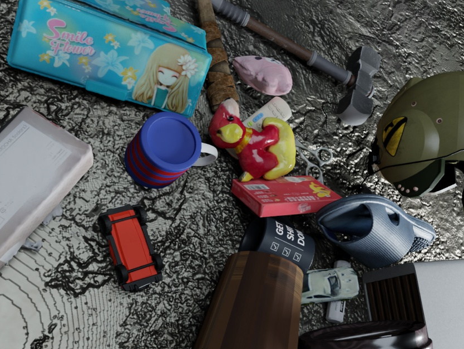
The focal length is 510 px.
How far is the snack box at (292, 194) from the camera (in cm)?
71.3
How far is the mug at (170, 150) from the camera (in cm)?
64.4
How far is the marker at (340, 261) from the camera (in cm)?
75.3
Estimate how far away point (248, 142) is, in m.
0.669
